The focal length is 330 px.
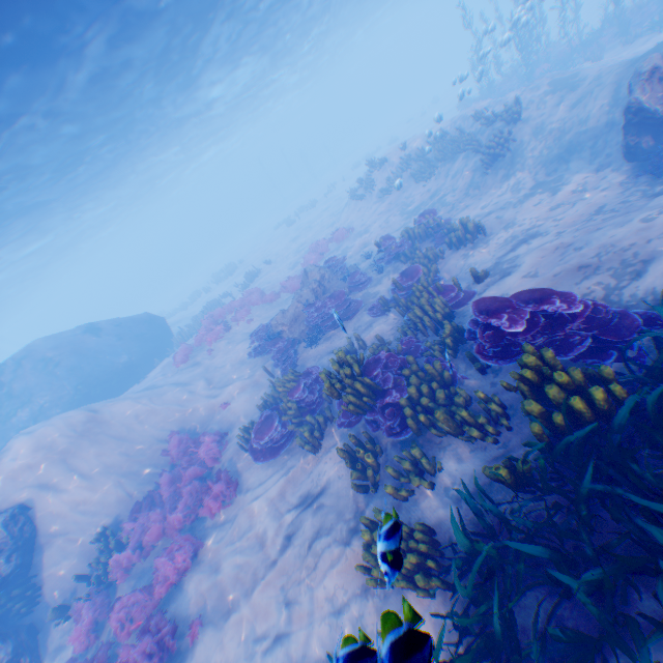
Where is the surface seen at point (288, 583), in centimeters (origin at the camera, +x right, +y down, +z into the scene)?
(-85, 498, 654)

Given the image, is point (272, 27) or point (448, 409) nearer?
point (448, 409)

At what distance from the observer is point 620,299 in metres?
5.38

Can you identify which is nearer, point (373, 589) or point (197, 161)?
point (373, 589)

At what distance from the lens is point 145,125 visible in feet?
74.2

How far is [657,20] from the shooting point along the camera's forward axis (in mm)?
17188

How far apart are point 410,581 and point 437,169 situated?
765 inches

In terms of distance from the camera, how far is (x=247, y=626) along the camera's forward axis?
21.1 feet

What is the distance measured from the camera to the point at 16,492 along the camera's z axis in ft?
34.6

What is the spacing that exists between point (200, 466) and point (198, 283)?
42.4 m

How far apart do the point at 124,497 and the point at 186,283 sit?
52.1m

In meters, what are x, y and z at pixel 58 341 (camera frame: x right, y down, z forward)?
(-17.09, 0.62, 20.75)

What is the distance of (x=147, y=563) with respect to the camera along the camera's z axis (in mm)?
9484

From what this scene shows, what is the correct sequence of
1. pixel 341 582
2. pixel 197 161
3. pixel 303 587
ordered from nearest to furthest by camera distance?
pixel 341 582, pixel 303 587, pixel 197 161

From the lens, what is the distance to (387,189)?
21531 millimetres

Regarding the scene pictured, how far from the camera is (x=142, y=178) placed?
35.0 metres

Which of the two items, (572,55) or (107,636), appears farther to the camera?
(572,55)

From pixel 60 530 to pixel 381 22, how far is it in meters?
70.5

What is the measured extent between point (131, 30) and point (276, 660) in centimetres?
2003

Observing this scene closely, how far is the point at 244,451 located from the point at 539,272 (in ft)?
31.7

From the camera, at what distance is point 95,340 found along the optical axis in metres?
21.1

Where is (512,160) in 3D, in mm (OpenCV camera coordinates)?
(7592, -7200, 13922)

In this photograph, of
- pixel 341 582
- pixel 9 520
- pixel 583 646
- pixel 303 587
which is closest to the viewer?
pixel 583 646
